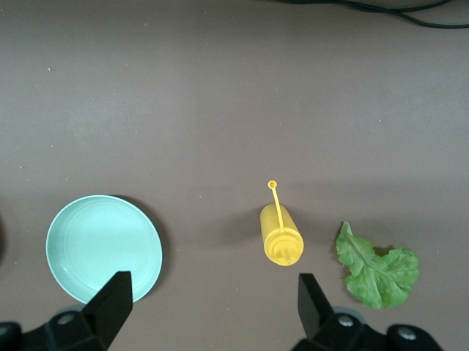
> Which horizontal and vertical shift centers the end effector on the leaf?
That's 25.9 cm to the right and 15.1 cm down.
> Tool tip moves 13 cm along its heading. Still short of the leaf afterwards? (yes/no)
yes
> How big is the gap between the gripper tips and the yellow squeeze bottle?
Approximately 17.8 cm.
